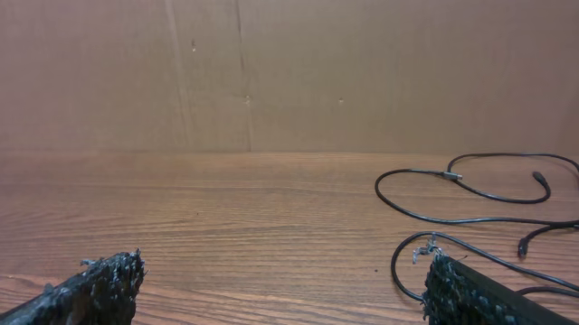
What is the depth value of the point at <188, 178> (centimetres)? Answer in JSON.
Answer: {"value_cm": 55.4}
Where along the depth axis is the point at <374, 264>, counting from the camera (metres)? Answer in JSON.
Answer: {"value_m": 0.335}
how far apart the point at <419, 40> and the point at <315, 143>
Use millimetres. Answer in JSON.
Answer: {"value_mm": 273}
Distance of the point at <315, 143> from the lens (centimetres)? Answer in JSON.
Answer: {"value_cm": 62.7}
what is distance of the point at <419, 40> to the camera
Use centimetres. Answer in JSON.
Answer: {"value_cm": 51.9}
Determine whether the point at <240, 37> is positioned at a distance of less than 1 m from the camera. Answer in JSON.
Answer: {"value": true}
